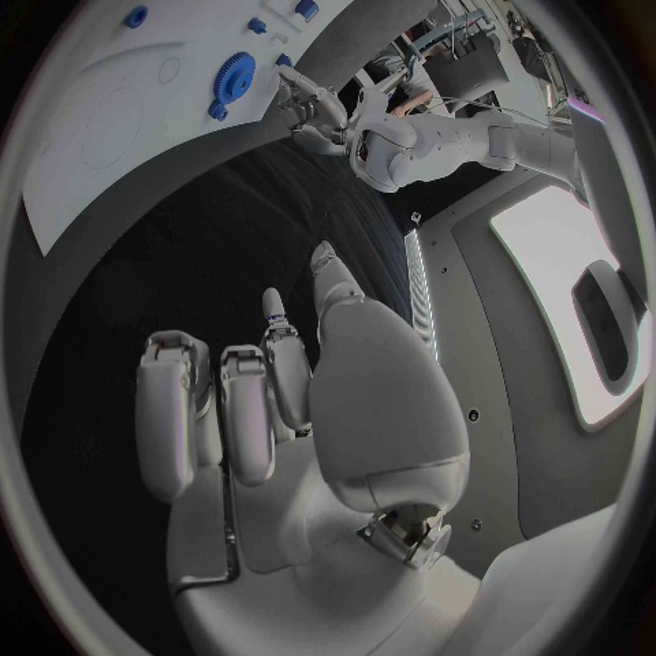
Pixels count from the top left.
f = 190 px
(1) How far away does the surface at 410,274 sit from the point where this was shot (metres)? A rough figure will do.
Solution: around 2.3 m
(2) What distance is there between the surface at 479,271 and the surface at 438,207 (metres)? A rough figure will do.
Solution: around 1.4 m
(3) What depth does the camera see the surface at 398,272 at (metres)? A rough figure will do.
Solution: around 1.9 m
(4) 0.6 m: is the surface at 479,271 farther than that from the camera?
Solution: yes
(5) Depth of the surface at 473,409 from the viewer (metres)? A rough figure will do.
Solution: around 1.1 m
